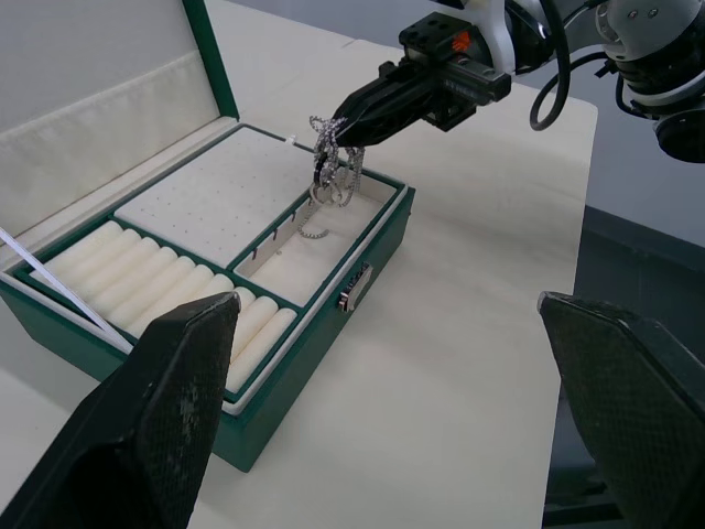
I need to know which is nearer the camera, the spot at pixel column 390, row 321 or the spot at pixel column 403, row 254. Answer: the spot at pixel column 390, row 321
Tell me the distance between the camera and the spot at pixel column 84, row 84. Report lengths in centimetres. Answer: 27.1 cm
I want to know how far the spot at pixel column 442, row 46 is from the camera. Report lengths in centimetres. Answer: 23.9 cm
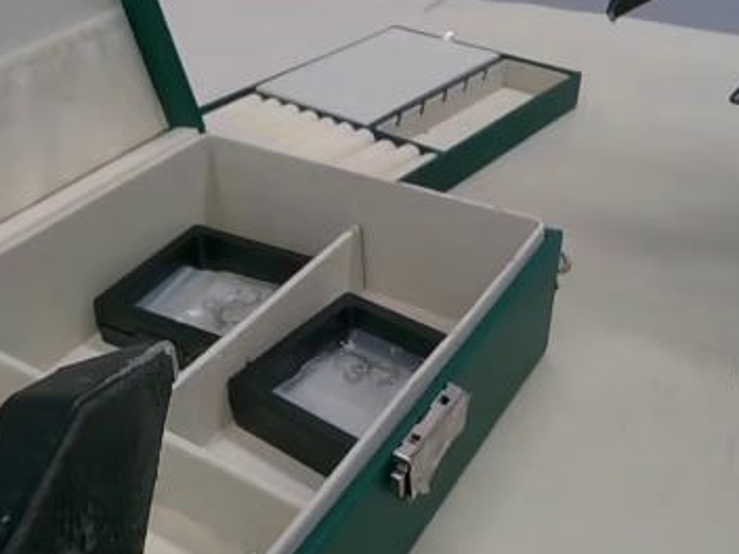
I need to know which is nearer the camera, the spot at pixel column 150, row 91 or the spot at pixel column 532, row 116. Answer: the spot at pixel column 150, row 91
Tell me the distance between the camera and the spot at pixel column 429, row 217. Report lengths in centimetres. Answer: 31.9 cm
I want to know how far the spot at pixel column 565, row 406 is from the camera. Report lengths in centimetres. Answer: 31.1 cm
